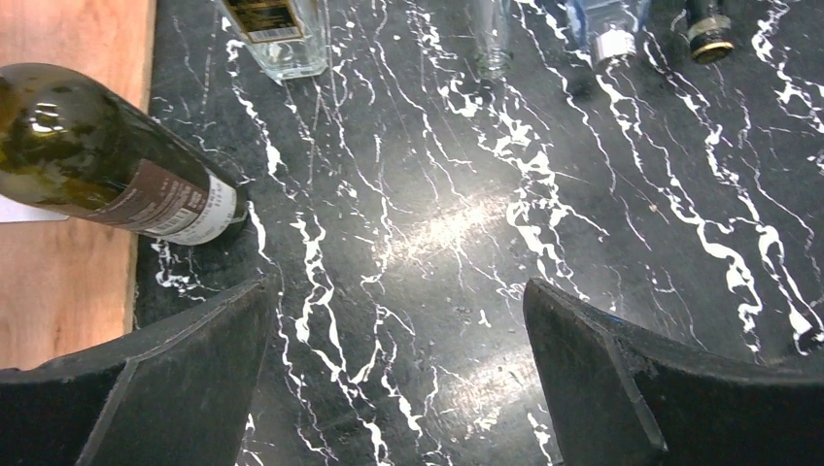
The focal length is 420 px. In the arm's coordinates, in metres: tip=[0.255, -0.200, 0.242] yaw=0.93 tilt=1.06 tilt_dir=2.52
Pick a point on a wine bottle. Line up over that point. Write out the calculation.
Wine bottle: pixel (98, 167)
Where the gripper would land: (408, 304)
Gap right in the picture ≈ -0.156 m
Gap up in the picture ≈ 0.064 m
Picture right, in the arm's axes = (cos(yaw), sin(yaw)) = (cos(0.93), sin(0.93)) = (0.598, 0.802)
Picture up, in the arm's axes = (-sin(yaw), cos(yaw)) = (-0.802, 0.598)
Move = gap right × picture right + gap up × picture up = -0.156 × (0.598, 0.802) + 0.064 × (-0.802, 0.598) = (-0.145, -0.087) m
Goal = tip + move = (0.255, -0.200) + (-0.145, -0.087) = (0.110, -0.287) m
Length of the move = √((-0.145)² + (-0.087)²) = 0.169 m
Lined up to begin with (within 0.02 m)? 0.169 ≥ 0.02, so no
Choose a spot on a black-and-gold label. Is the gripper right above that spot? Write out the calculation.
Black-and-gold label: pixel (258, 24)
Where the gripper would land: (408, 304)
Gap right in the picture ≈ -0.115 m
Gap up in the picture ≈ 0.211 m
Picture right, in the arm's axes = (cos(yaw), sin(yaw)) = (cos(0.93), sin(0.93)) = (0.598, 0.802)
Picture up, in the arm's axes = (-sin(yaw), cos(yaw)) = (-0.802, 0.598)
Move = gap right × picture right + gap up × picture up = -0.115 × (0.598, 0.802) + 0.211 × (-0.802, 0.598) = (-0.238, 0.034) m
Goal = tip + move = (0.255, -0.200) + (-0.238, 0.034) = (0.017, -0.166) m
Length of the move = √((-0.238)² + 0.034²) = 0.240 m
Lined up (within 0.02 m)? 0.240 ≥ 0.02, so no
